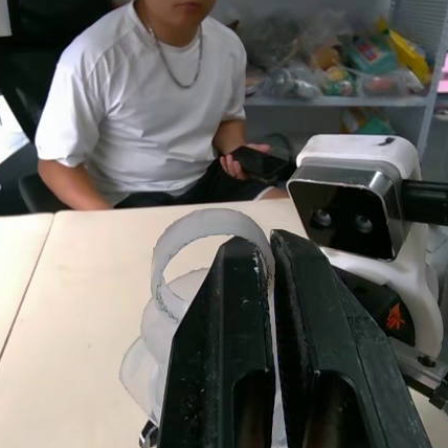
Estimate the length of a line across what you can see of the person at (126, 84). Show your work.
Physical size ≈ 43.9 cm
Endpoints: (49, 91), (243, 76)
Size in the image = sqrt((243 - 49)^2 + (91 - 76)^2) = 195 px
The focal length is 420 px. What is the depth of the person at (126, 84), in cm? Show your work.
Depth = focal length * physical size / size in the image = 420 * 43.9 / 195 = 94.6 cm
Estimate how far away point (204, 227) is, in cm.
9.4
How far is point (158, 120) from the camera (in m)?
0.910
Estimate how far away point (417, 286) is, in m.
0.171
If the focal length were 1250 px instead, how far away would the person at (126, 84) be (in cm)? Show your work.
Depth = focal length * physical size / size in the image = 1250 * 43.9 / 195 = 281.4 cm
